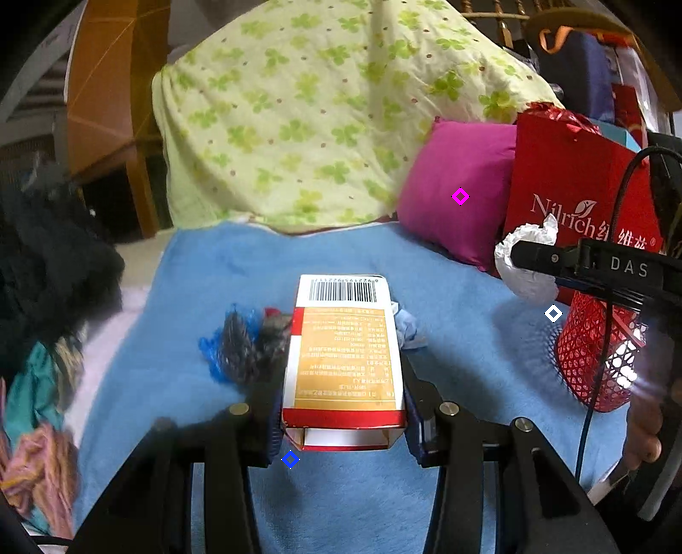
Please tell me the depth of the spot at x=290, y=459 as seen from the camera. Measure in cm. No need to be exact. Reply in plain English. The camera depth at the spot at x=290, y=459 is 22 cm.
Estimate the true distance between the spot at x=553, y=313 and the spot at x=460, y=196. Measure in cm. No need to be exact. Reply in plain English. The real-world distance between the spot at x=553, y=313 and the spot at x=460, y=196 is approximately 30 cm.
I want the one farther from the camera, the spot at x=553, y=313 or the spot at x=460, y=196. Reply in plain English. Measured from the camera, the farther of the spot at x=553, y=313 and the spot at x=460, y=196 is the spot at x=460, y=196.
